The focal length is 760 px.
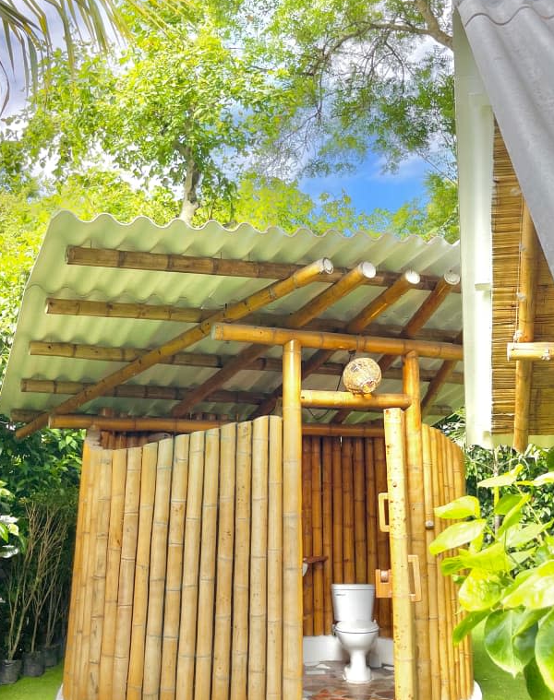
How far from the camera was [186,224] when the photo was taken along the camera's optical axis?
3.51 m

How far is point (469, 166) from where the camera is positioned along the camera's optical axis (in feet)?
6.31

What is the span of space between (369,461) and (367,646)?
5.79 ft

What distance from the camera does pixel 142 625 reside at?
397 cm

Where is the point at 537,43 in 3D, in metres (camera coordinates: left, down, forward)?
(-0.52, -0.61, 1.52)

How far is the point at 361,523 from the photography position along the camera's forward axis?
682 cm

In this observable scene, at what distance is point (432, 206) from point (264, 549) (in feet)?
43.7

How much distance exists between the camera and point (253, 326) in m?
4.20

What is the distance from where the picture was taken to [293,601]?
12.6ft

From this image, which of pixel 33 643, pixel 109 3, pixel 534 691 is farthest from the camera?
pixel 33 643

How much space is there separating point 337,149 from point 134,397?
1348 centimetres

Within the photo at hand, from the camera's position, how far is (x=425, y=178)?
54.8 feet

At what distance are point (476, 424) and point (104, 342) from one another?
2.69 meters

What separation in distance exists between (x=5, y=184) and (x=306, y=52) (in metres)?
6.95

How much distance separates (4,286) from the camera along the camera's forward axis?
8632 mm

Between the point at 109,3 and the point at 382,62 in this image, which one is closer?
the point at 109,3

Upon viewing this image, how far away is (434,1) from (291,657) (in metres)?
14.7

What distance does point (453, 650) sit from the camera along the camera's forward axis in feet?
14.7

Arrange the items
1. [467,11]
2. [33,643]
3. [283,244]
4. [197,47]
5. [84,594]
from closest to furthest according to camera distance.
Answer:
[467,11] → [283,244] → [84,594] → [33,643] → [197,47]

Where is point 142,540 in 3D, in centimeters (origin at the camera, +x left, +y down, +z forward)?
(72, 103, 410)

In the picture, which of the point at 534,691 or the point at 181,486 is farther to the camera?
the point at 181,486

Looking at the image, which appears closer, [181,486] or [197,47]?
[181,486]

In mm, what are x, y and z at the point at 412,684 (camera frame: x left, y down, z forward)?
(-653, 1617, 3670)
